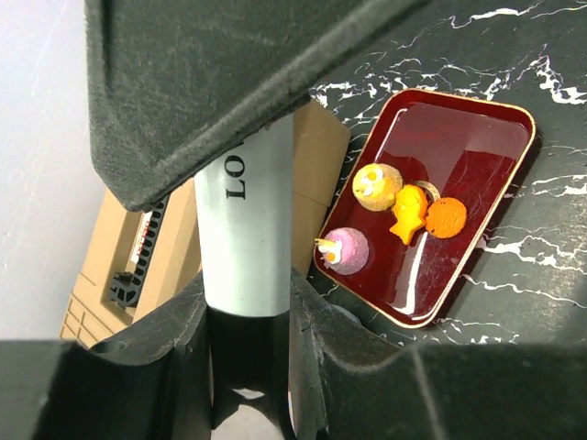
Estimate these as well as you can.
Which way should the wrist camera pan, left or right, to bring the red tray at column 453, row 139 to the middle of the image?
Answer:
Right
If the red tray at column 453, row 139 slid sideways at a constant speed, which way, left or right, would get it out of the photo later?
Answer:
Left
